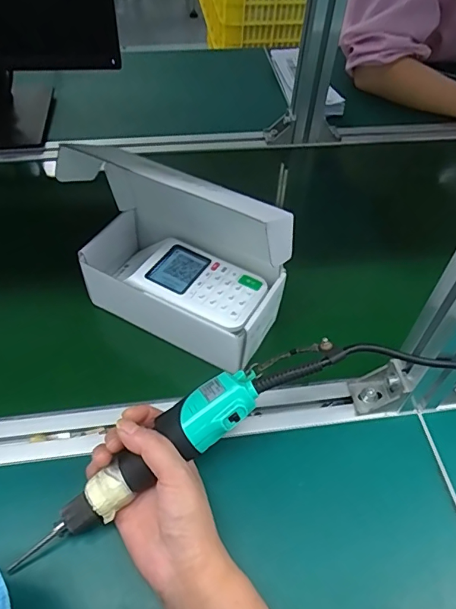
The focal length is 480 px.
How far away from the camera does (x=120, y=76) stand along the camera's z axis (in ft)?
2.53

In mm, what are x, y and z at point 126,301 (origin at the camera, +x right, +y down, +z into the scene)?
(-101, -3, 474)

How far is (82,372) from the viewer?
100.0 centimetres

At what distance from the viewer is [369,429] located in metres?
0.43

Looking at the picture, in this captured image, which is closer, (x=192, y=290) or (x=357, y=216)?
(x=192, y=290)

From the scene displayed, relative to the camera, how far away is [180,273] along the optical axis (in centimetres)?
47.3

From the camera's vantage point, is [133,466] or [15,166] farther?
[15,166]

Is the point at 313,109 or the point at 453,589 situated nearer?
the point at 453,589

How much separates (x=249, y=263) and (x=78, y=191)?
381 mm

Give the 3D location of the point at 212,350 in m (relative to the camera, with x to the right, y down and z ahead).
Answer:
(-0.015, 0.043, 0.448)

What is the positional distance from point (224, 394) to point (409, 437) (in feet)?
0.61

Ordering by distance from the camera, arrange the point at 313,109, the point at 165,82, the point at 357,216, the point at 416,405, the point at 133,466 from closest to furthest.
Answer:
the point at 133,466
the point at 416,405
the point at 313,109
the point at 165,82
the point at 357,216

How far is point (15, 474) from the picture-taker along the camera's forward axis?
41.3 cm

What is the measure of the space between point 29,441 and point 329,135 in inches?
22.68

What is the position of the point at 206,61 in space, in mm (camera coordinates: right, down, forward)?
(-38, -420, 824)

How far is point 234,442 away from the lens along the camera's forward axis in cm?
42.5

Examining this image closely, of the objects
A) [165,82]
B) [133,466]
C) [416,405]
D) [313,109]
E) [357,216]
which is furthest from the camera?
[357,216]

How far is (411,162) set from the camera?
101.0 cm

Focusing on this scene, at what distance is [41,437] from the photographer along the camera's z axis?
432mm

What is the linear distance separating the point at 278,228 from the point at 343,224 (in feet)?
2.60

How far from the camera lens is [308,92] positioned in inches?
25.41

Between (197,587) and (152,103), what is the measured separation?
78.3 cm

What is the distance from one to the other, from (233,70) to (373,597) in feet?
2.70
